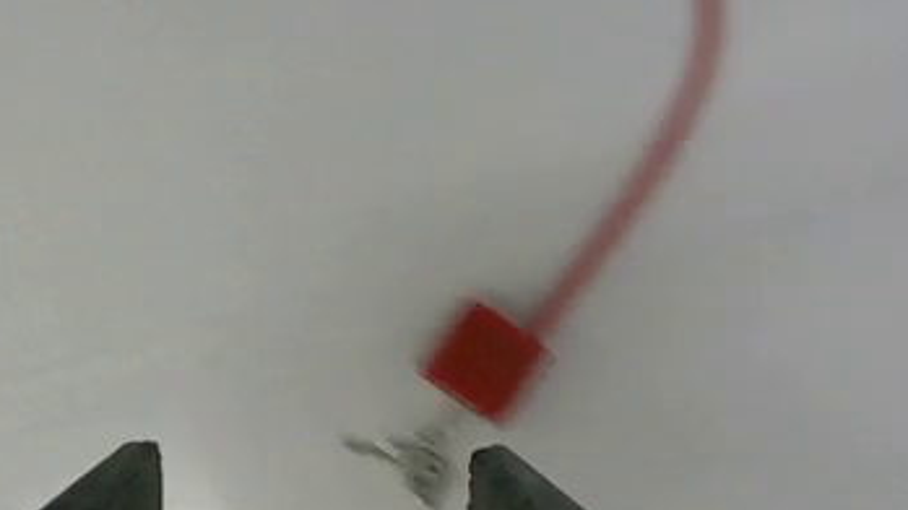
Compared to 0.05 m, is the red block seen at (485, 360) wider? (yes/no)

No.

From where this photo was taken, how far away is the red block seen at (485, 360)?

Approximately 0.340 m.

